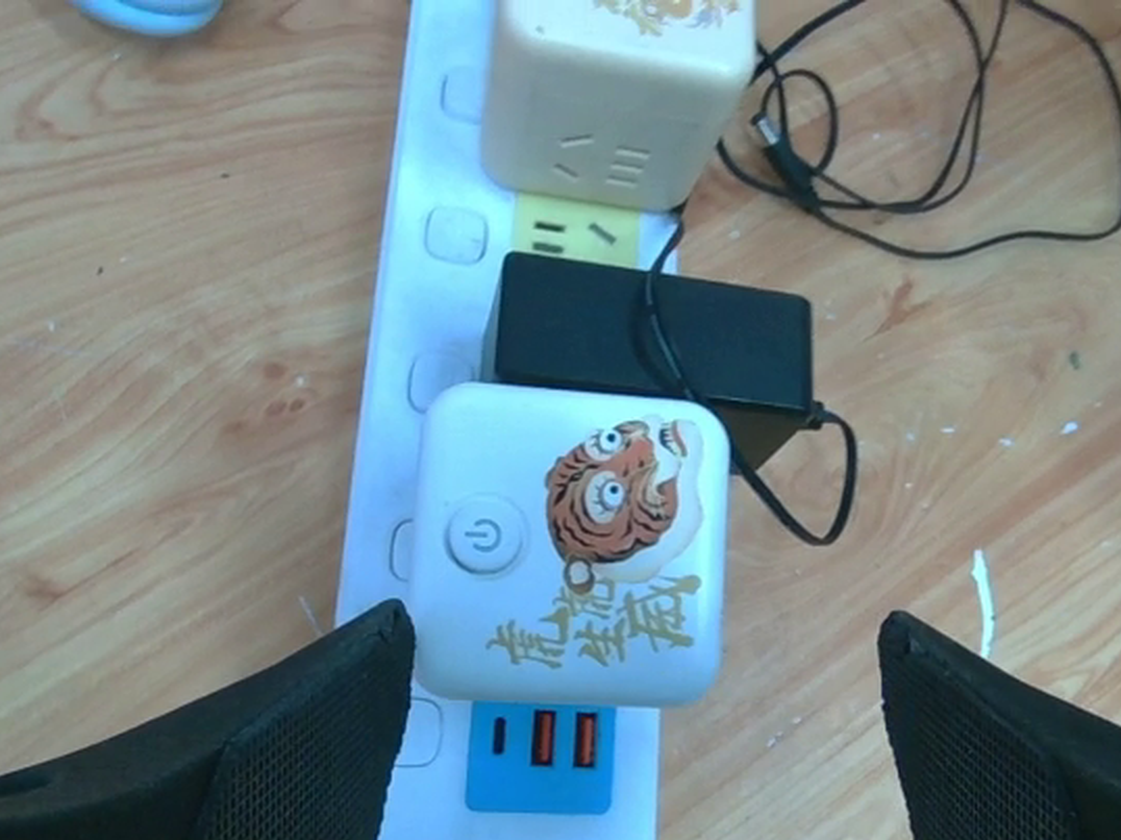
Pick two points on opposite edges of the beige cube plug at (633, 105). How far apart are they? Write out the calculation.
Real size ≈ 5.8 cm
Opposite edges: (484, 105), (736, 105)
Size in pixels = 736 - 484 = 252 px
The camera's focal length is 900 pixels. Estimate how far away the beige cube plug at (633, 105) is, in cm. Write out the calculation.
Distance = focal length · real size / size in pixels = 900 · 5.8 / 252 = 20.7 cm
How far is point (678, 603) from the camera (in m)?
0.160
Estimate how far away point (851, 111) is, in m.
0.310
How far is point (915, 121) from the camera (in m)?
0.316
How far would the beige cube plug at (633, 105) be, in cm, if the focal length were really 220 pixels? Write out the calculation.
Distance = focal length · real size / size in pixels = 220 · 5.8 / 252 = 5.1 cm
